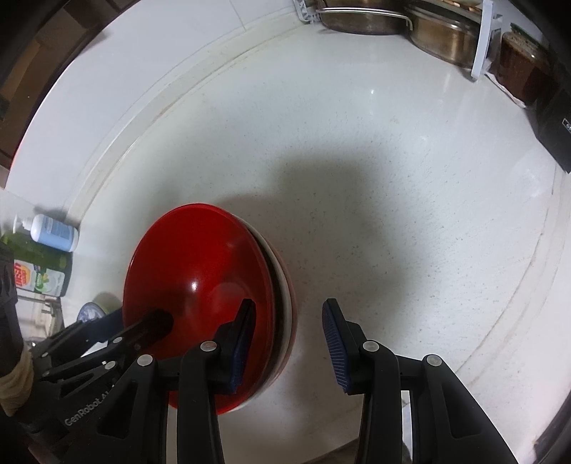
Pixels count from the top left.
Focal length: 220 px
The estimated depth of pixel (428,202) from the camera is 0.16 m.
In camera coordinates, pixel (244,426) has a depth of 0.15 m.
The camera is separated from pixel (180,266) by 0.16 m.
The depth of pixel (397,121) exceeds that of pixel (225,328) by 0.09 m.
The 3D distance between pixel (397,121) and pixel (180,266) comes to 0.25 m.
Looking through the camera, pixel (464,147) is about 0.16 m away.
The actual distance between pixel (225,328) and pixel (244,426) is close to 0.14 m.
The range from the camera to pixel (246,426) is 0.15 m.
